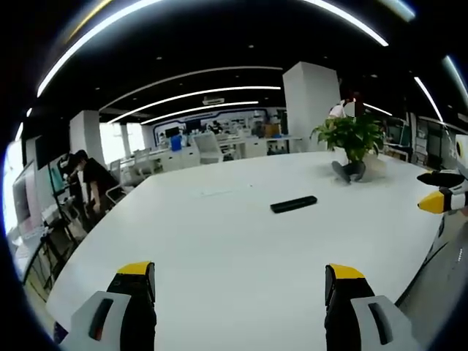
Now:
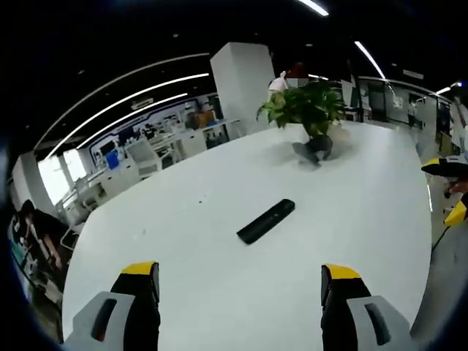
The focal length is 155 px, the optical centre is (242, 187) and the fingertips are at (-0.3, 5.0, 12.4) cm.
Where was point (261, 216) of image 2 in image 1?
[291, 200]
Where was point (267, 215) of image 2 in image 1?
[295, 201]
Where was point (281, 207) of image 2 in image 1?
[308, 199]
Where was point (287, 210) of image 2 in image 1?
[311, 202]
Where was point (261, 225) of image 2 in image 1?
[289, 205]
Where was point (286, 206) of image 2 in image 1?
[311, 200]
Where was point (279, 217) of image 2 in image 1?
[304, 204]
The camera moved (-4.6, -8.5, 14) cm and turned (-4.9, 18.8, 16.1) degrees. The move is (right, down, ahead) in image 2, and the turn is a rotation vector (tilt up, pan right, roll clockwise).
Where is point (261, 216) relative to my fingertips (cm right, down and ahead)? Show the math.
Same point in image 1: (291, 200)
Lens distortion: small
With the camera's turn undone = (291, 200) rotated by (4.9, -18.8, -16.1) degrees = (239, 180)
Parallax in y = 180 - 216 = -36 px
Pixels from centre = 180 - 187 = -7 px
Depth = (focal length * move down - pixels from centre * move ahead) / parallax = (155 * (-8.5) - (-7) * 14) / (-36) = (-1317.5 - (-98)) / (-36) = -1219.5 / (-36) = 33.9 cm
Right of the camera ≈ 4.3 cm
Down from the camera ≈ 6.4 cm
Offset = (right, down, depth) - fingertips = (4.3, 6.4, 33.9) - (-0.3, 5.0, 12.4) = (4.6, 1.4, 21.5) cm
Between the fingers? no
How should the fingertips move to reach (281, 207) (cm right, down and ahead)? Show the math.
Same point in image 1: (308, 199)
Lens distortion: small
With the camera's turn undone = (308, 199) rotated by (4.9, -18.8, -16.1) degrees = (253, 175)
Parallax in y = 175 - 207 = -32 px
Pixels from centre = 175 - 187 = -12 px
Depth = (focal length * move down - pixels from centre * move ahead) / parallax = (155 * (-8.5) - (-12) * 14) / (-32) = (-1317.5 - (-168)) / (-32) = -1149.5 / (-32) = 35.9 cm
Right of the camera ≈ 9.5 cm
Down from the camera ≈ 4.8 cm
Offset = (right, down, depth) - fingertips = (9.5, 4.8, 35.9) - (-0.3, 5.0, 12.4) = (9.8, -0.2, 23.5) cm
Between the fingers? no
